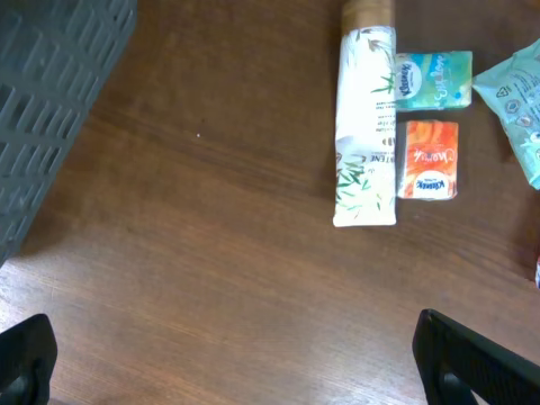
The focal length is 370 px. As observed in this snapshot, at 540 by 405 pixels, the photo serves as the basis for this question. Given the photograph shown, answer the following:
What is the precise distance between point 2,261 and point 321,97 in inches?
14.12

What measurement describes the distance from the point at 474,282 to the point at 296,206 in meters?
0.205

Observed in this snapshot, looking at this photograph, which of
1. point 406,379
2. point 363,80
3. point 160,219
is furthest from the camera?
point 406,379

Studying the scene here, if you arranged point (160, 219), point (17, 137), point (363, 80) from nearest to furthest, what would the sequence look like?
1. point (17, 137)
2. point (363, 80)
3. point (160, 219)

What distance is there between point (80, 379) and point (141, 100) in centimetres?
30.3

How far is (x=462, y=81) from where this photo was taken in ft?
1.174

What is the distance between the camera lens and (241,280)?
0.381 m

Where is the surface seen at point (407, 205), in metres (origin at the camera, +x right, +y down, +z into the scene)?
(0.141, 0.003, 0.391)

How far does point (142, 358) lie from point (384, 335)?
0.847ft

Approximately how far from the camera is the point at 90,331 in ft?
1.216

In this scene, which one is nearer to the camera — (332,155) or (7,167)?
(7,167)

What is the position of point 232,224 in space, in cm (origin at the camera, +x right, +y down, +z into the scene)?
(-4.0, 2.3, 37.7)

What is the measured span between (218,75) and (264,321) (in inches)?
10.19

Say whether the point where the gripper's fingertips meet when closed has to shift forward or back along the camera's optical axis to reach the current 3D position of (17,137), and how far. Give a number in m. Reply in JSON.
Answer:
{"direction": "forward", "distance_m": 0.151}

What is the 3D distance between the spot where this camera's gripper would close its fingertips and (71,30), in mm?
250

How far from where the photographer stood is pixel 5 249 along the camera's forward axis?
328 mm

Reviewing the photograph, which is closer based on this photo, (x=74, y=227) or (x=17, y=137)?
(x=17, y=137)

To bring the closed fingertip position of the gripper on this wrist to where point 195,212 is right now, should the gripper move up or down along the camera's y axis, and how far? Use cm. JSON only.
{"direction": "up", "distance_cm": 2.4}

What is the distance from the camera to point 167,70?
36.4cm

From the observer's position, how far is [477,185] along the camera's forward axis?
0.396 metres

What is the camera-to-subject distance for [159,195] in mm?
370

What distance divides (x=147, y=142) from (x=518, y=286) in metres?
0.416

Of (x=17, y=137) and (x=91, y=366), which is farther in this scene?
(x=91, y=366)

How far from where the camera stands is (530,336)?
40.9 cm

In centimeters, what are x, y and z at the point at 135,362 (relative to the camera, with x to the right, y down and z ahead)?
(-14.4, 17.1, 37.6)

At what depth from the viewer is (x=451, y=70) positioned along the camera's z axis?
35.7cm

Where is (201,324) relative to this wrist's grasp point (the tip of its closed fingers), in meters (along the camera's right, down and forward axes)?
(-0.063, 0.095, 0.286)
